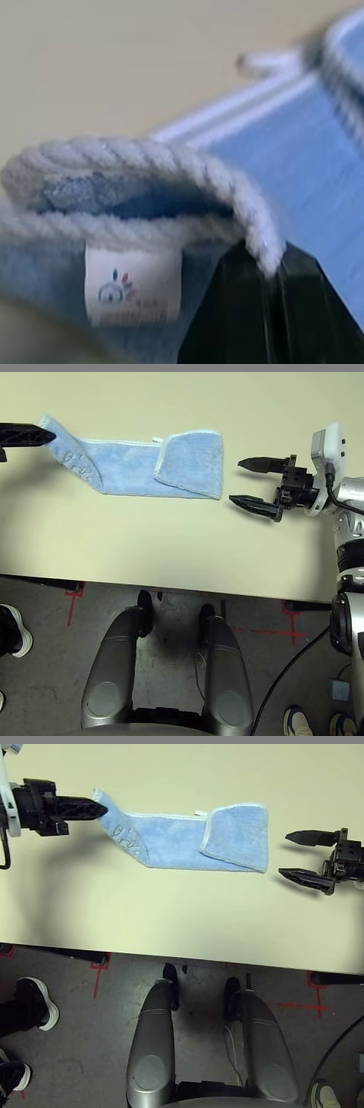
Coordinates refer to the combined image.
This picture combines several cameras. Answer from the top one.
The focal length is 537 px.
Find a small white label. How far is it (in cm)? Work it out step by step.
Position in the image: (134, 285)
Edges: (85, 286), (180, 289)
Span in pixels = √((180 - 85)² + (289 - 286)²) = 95 px
Actual span ≈ 2.2 cm
Distance = focal length × actual span / span in pixels = 537 × 2.2 / 95 = 12.4 cm
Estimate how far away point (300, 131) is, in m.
0.248
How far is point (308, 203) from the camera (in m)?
0.235
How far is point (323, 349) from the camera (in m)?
0.084
